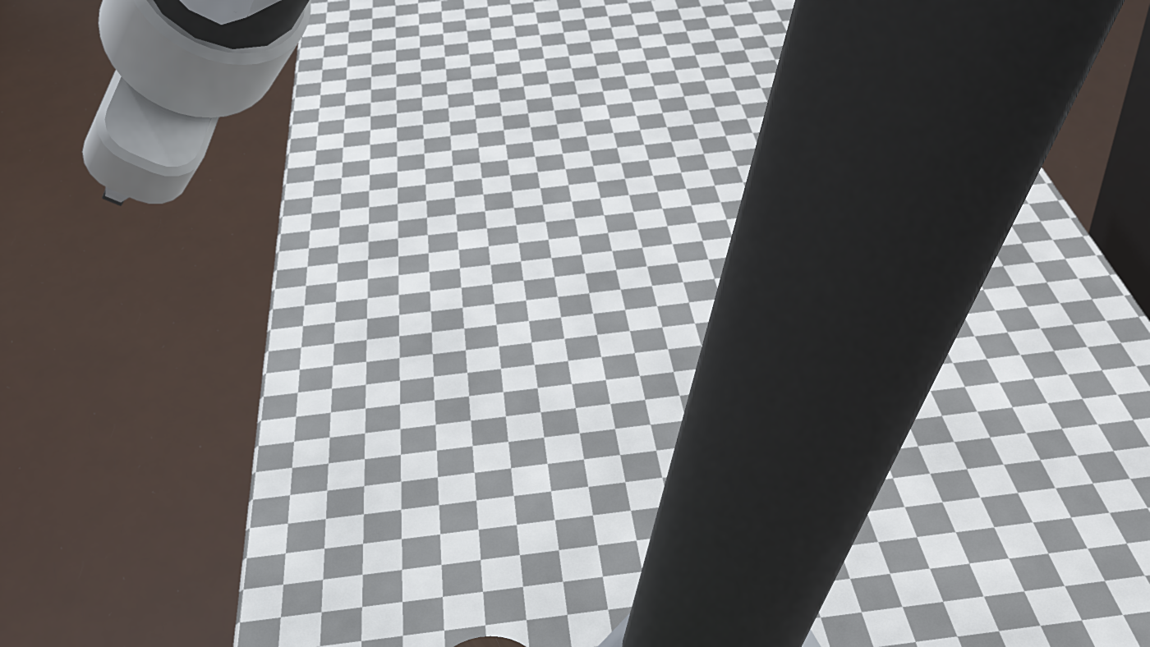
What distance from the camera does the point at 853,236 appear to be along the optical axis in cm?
27.2

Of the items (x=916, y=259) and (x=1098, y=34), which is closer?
(x=1098, y=34)

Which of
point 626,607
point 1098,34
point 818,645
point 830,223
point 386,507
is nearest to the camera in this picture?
point 1098,34

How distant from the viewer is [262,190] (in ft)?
7.422

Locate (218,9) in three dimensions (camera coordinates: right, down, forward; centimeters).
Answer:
(-11.7, -10.3, 41.2)

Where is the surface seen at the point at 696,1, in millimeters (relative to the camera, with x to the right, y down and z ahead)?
(116, -307, 1200)

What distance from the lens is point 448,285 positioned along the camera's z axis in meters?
0.899

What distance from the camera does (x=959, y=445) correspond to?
75.8cm

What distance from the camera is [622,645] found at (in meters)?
0.491

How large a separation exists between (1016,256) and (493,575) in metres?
0.443

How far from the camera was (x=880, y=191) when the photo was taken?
10.27 inches

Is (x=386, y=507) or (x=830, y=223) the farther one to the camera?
(x=386, y=507)

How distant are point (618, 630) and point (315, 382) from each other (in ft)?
1.257

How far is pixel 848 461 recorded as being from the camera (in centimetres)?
33.1

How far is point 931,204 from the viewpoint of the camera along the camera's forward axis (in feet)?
0.855

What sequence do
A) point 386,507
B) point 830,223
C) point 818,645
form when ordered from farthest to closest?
point 386,507 > point 818,645 > point 830,223

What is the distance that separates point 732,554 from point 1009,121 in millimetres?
170

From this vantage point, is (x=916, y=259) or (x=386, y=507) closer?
(x=916, y=259)

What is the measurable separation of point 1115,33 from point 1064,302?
1.908 meters

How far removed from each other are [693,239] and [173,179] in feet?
1.625

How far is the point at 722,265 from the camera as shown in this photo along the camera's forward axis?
899mm

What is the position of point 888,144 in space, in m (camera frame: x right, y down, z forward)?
(0.063, -0.036, 0.252)

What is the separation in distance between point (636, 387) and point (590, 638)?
19.1cm
